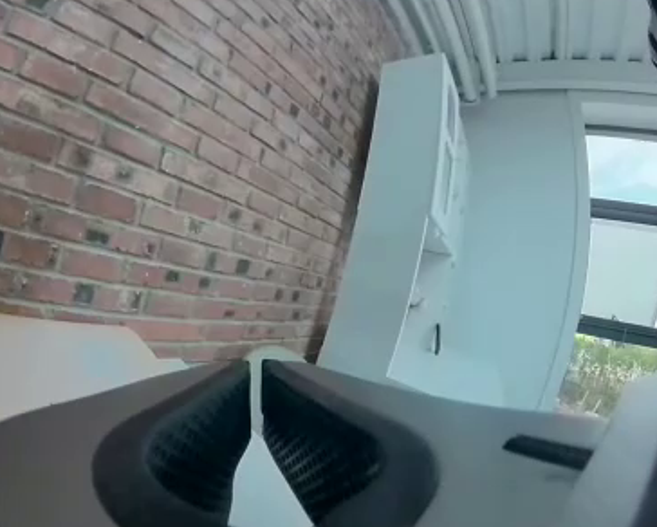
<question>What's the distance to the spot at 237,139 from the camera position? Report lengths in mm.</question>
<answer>596 millimeters</answer>
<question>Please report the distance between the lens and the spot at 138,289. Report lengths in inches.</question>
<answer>18.4 inches</answer>
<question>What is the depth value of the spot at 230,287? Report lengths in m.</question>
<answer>0.675 meters</answer>
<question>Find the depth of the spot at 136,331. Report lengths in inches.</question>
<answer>18.8 inches</answer>
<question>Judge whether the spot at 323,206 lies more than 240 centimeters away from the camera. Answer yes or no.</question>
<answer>no</answer>
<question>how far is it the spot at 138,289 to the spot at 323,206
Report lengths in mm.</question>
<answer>673 millimeters</answer>
